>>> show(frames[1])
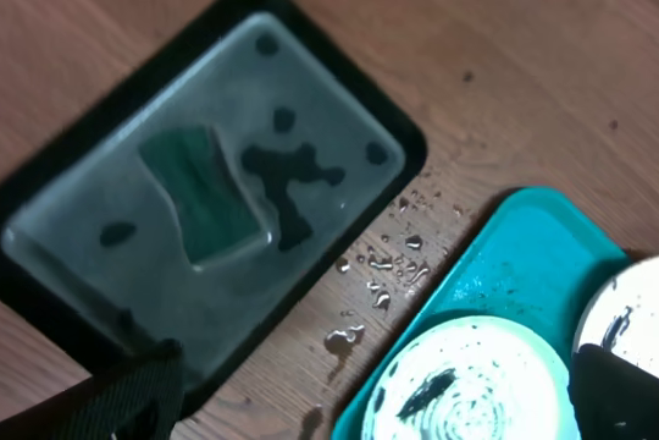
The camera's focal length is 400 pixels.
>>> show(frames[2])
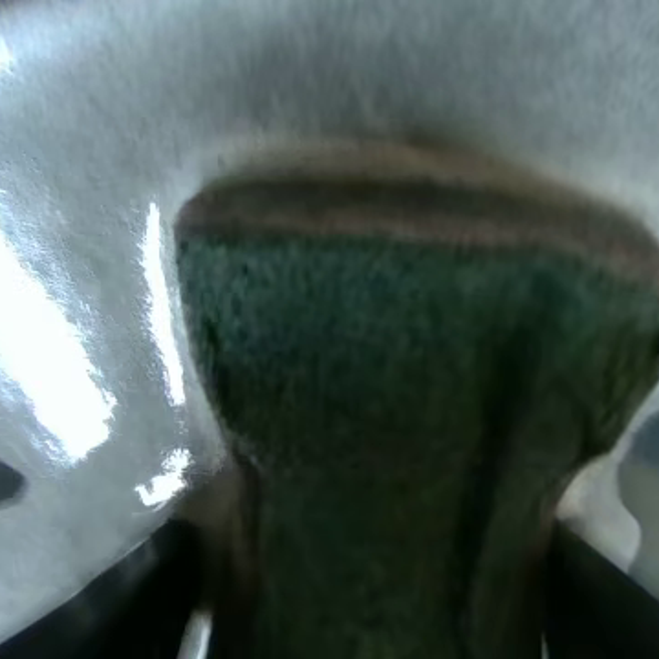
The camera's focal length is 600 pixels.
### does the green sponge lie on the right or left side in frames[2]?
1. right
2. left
1

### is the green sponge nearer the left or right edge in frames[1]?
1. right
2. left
2

